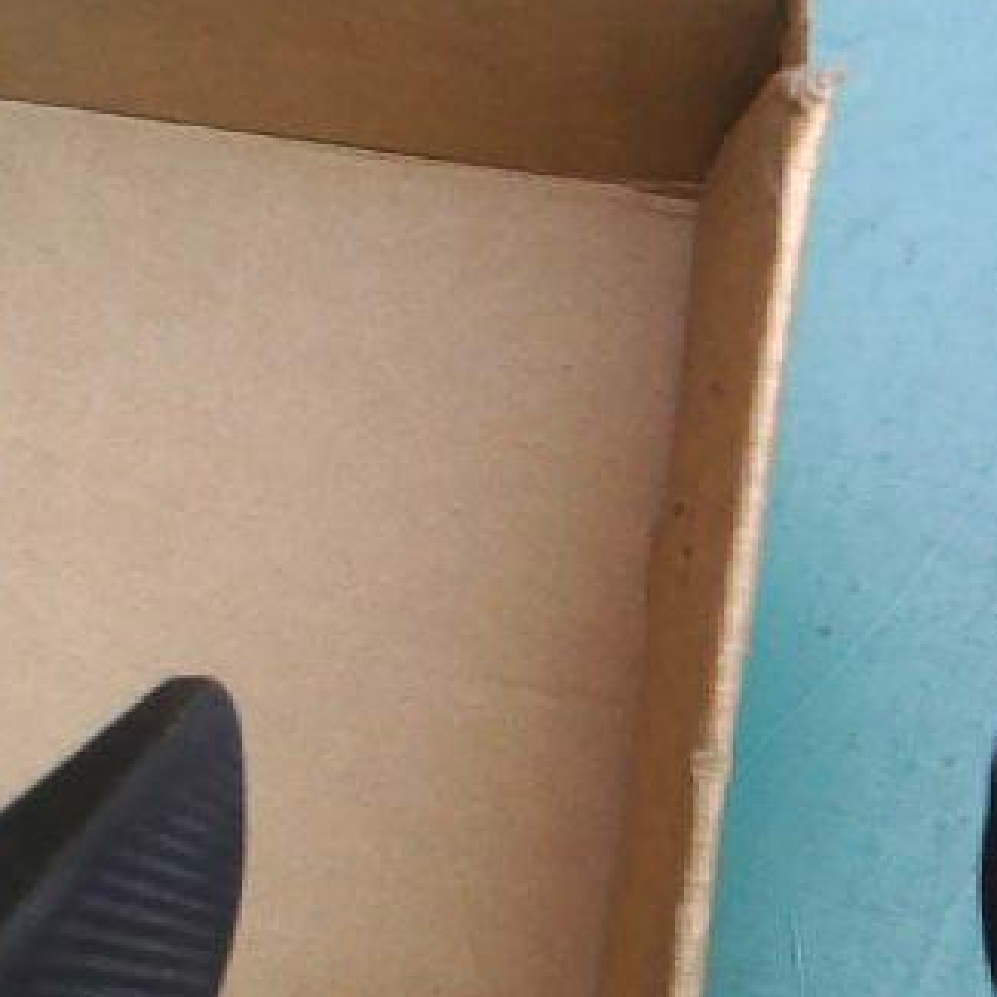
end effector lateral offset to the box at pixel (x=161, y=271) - left: 8.3 cm
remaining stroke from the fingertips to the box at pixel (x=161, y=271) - 16.9 cm
